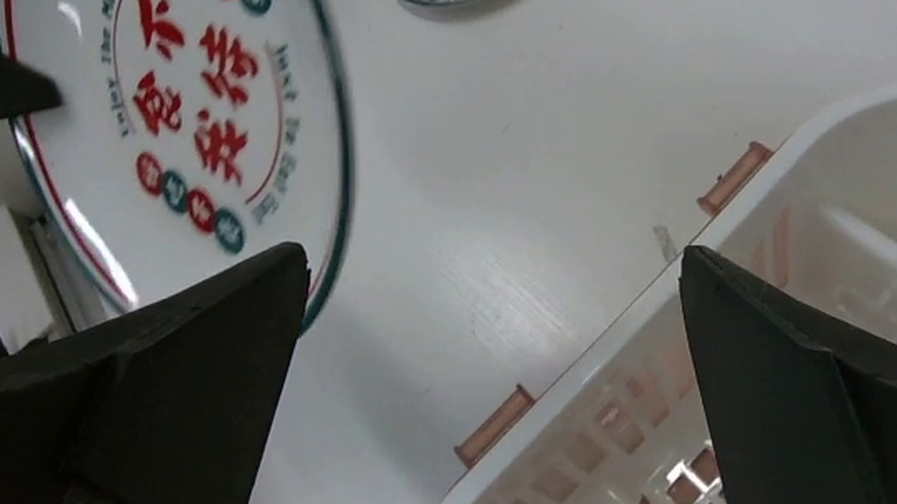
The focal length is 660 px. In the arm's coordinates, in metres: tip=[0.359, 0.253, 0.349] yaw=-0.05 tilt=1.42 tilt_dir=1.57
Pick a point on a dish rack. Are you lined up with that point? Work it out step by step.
Dish rack: at (889, 216)
Spot straight below the gripper: (645, 454)
Error right in the image ~ 0.150 m
Error up in the image ~ 0.106 m
Image right, in the arm's axes = (cos(yaw), sin(yaw)) = (cos(-0.05), sin(-0.05)) = (0.999, -0.050)
Image up, in the arm's axes = (-sin(yaw), cos(yaw)) = (0.050, 0.999)
Move = error right * image right + error up * image up = 0.150 * (0.999, -0.050) + 0.106 * (0.050, 0.999) = (0.155, 0.098) m
Target = tip + move = (0.359, 0.253) + (0.155, 0.098) = (0.514, 0.351) m
Distance to move = sqrt(0.155**2 + 0.098**2) = 0.183 m
Lined up (within 0.02 m)? 0.183 >= 0.02, so no
